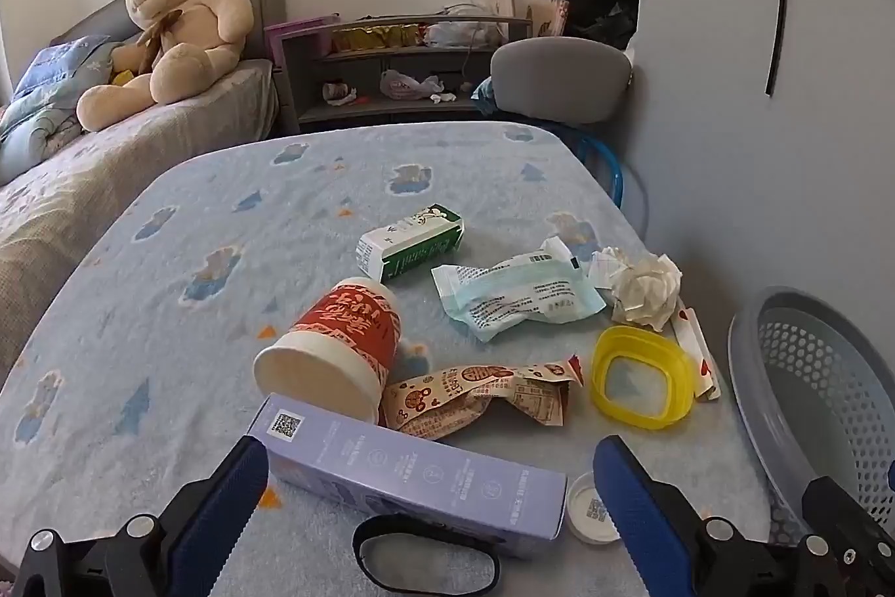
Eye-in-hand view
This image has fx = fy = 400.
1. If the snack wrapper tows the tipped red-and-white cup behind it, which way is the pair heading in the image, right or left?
Right.
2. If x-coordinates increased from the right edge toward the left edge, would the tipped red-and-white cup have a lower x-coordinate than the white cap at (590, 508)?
No.
